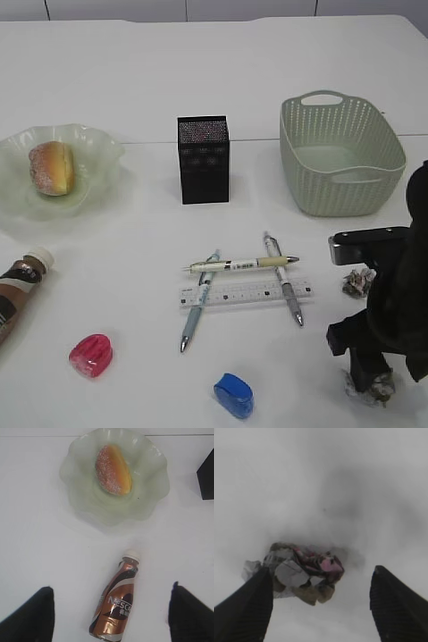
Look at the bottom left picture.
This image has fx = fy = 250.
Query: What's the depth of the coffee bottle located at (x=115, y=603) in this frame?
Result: 42.0 centimetres
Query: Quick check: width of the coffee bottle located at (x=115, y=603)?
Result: 5.4 centimetres
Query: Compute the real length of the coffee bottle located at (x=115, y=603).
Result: 15.3 centimetres
